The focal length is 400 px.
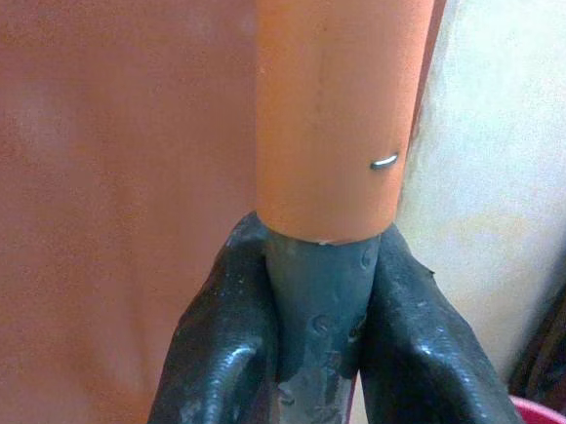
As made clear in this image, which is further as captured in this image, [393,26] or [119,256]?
[119,256]

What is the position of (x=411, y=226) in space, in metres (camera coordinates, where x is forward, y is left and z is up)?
(0.419, -0.134, -0.016)

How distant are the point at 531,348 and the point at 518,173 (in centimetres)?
52.1

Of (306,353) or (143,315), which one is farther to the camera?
(143,315)

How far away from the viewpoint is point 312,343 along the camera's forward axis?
7.0 cm

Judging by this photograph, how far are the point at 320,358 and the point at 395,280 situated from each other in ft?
0.065

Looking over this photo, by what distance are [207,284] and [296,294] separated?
0.056 ft

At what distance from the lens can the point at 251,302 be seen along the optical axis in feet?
0.213

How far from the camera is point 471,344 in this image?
6.1cm

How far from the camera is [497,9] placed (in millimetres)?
321

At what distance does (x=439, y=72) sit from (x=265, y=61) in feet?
1.026

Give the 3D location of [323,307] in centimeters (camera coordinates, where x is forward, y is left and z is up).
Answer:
(6.6, -0.7, -1.6)

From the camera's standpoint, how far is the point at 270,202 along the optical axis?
0.200ft

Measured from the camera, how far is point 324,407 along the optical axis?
0.081 meters

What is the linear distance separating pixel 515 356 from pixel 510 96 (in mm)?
679

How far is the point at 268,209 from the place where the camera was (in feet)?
0.203

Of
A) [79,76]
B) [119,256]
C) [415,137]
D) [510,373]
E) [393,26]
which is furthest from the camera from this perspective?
[510,373]

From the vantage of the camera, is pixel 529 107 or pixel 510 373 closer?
pixel 529 107

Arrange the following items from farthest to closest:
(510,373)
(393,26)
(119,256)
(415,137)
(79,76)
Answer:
(510,373) → (415,137) → (119,256) → (79,76) → (393,26)

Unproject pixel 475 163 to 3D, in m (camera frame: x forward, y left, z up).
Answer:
(0.417, -0.200, 0.050)

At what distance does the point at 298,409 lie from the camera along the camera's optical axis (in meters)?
0.082

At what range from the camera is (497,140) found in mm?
416
